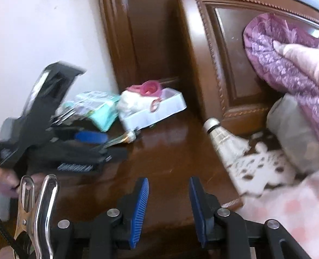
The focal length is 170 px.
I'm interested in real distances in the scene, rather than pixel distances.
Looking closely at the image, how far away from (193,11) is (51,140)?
0.324 m

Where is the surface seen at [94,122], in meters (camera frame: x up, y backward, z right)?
(0.014, -0.309, -0.126)

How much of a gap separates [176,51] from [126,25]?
0.149 meters

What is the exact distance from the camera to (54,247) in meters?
0.050

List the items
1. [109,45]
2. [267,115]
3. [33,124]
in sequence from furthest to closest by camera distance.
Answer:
[109,45]
[267,115]
[33,124]

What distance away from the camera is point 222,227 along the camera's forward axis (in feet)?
0.216

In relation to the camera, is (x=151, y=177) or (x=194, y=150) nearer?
(x=151, y=177)

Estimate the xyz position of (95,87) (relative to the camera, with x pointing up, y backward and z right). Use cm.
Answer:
(12.8, -46.7, -19.3)

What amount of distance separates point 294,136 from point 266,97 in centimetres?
11.3

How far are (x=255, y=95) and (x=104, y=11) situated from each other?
403 mm

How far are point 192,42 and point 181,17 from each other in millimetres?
64

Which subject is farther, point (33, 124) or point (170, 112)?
point (170, 112)

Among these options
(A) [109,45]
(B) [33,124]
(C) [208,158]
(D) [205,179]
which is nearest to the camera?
(B) [33,124]

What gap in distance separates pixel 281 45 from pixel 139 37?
344mm

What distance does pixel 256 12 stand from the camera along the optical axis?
10.42 inches

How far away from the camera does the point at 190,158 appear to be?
220 mm

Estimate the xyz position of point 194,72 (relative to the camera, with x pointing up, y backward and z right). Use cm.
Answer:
(10.6, -29.0, 6.3)

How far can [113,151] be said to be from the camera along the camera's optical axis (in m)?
0.213

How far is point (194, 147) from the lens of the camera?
23.7 cm

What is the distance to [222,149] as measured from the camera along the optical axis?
241mm

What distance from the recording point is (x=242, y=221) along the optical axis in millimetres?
63

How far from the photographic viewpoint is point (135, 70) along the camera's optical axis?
0.423 meters

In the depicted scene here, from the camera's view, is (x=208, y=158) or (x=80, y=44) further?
(x=80, y=44)
